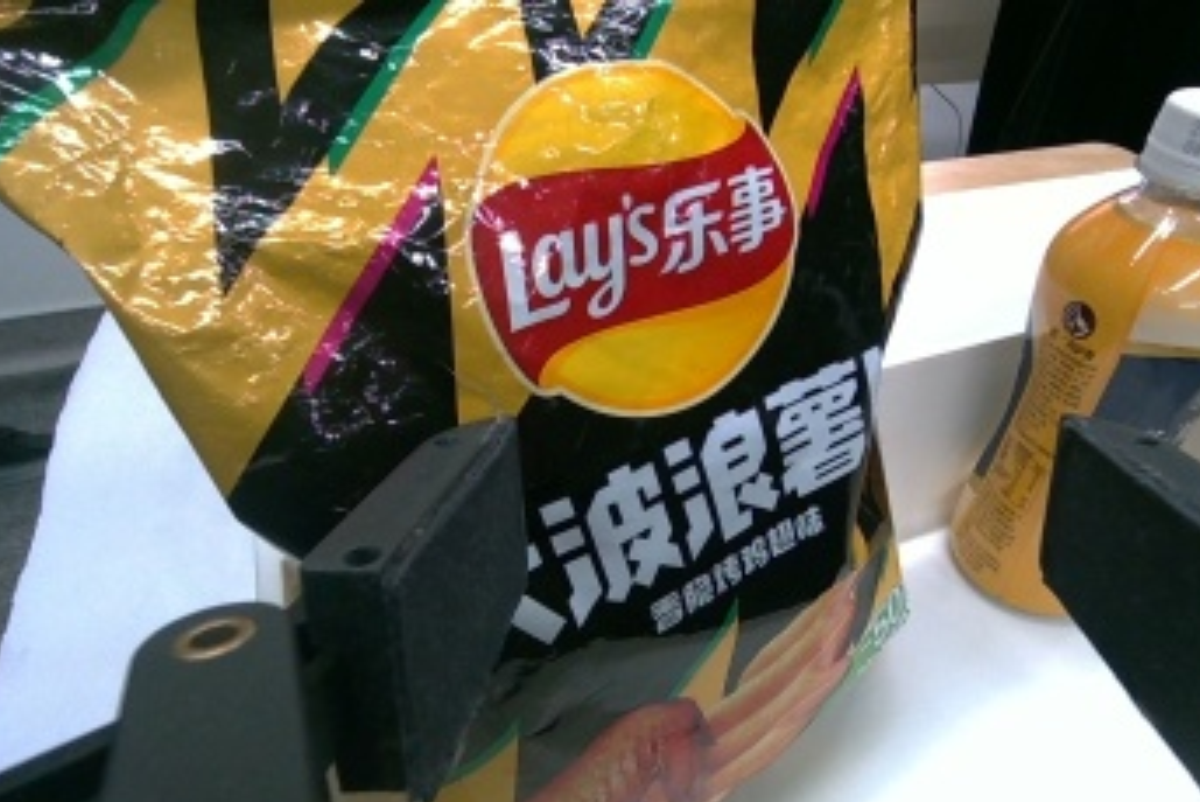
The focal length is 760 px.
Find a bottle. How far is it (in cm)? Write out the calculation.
Location: (1128, 330)
Edge pixels: (1037, 278), (1199, 394)
Apparent span = sqrt((1199 - 1037)^2 + (394 - 278)^2) = 199 px
Physical span: about 5.2 cm
Depth = focal length * physical span / apparent span = 760 * 5.2 / 199 = 19.9 cm
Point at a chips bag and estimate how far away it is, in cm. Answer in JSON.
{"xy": [491, 264], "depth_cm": 11.0}
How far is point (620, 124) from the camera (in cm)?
12.0
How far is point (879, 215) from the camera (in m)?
0.153
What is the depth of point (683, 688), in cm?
14.5
